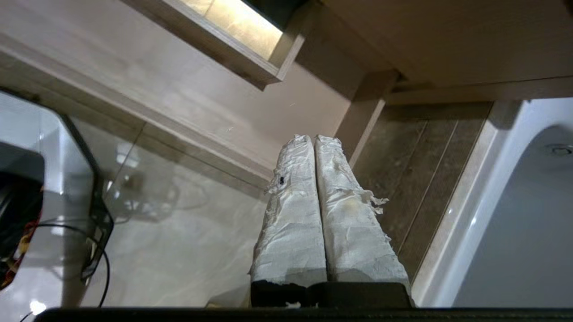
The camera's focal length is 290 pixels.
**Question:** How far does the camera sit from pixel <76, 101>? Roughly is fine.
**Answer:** 30 inches

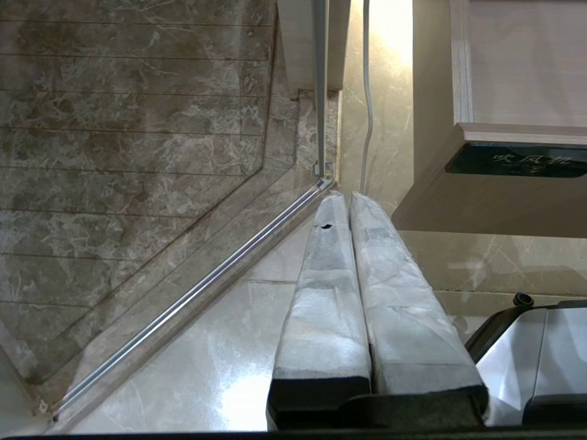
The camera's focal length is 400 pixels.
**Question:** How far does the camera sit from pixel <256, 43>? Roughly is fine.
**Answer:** 30 inches

